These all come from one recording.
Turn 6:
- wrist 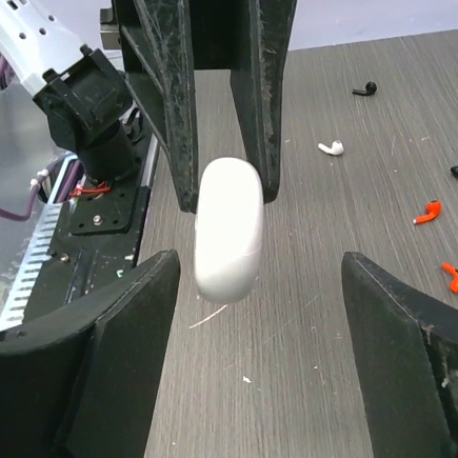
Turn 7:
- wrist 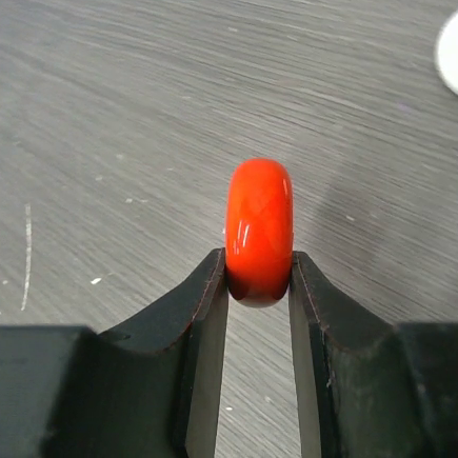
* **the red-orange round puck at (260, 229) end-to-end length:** 48 mm.
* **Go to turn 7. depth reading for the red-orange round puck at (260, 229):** 119 mm.
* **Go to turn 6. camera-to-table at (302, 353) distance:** 347 mm.
